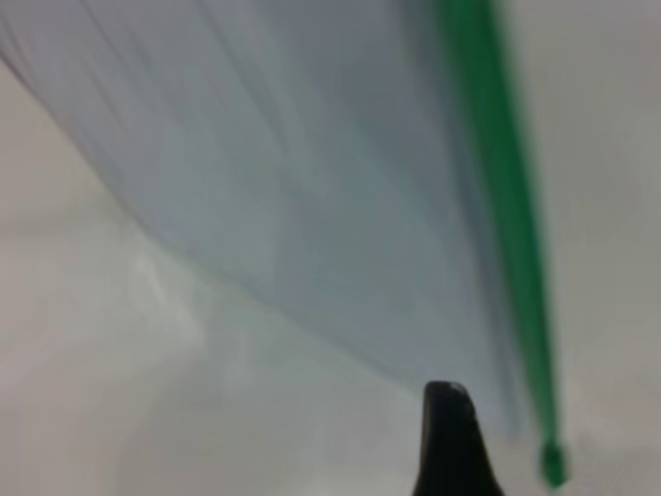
Input: Does the surface at [648, 435] appear closer to the camera than the surface at [19, 269] in this picture? (Y/N)
Output: Y
Input: Camera distance of the surface at [611, 144]? Reply in plain English.
Output: The depth is 27 centimetres.
Input: Please report the distance between the lens and the surface at [303, 428]. Reply in plain English.
Output: Its depth is about 26 centimetres.
Input: Is the surface at [14, 235] in front of the surface at [592, 405], as seen from the camera? (Y/N)
Output: N
Input: If you measured straight from the surface at [303, 428] to the surface at [648, 435] with a ruler, what would you get? Reply in plain English.
Output: 13 centimetres or so.
Input: the depth at the surface at [53, 149]? Reply in plain English.
Output: The surface at [53, 149] sits about 31 centimetres away.
Input: distance the surface at [611, 144] and the surface at [19, 269]
Reply in plain English.
Output: Roughly 27 centimetres.
